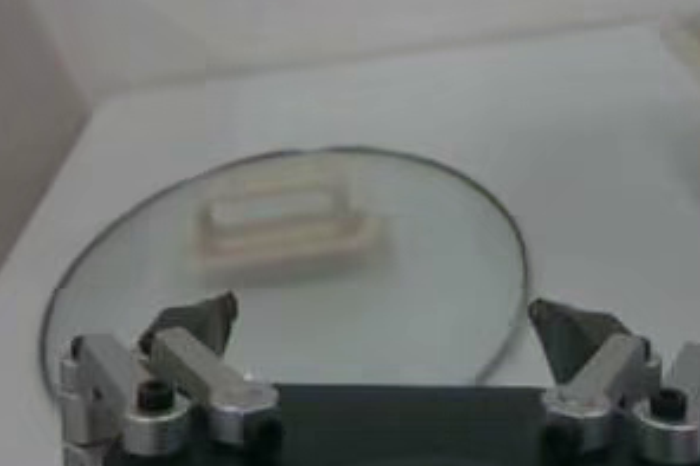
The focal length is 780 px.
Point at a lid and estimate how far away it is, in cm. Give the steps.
Pixel: (365, 247)
Opposite edges: (70, 273), (526, 263)
Size in pixels = √((526 − 70)² + (273 − 263)²) = 456 px
Real size ≈ 28.4 cm
Depth = focal length × real size / size in pixels = 780 × 28.4 / 456 = 48.6 cm
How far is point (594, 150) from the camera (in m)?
0.539
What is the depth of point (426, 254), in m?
0.465
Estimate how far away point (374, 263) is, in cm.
46.5
